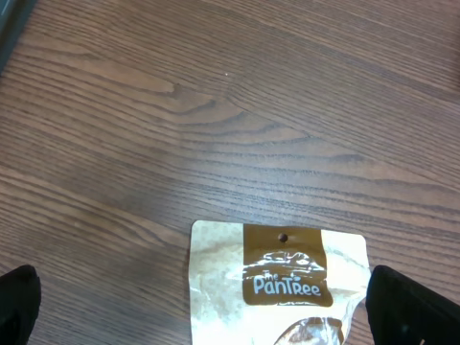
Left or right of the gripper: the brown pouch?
right
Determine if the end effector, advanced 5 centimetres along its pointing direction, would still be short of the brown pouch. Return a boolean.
true
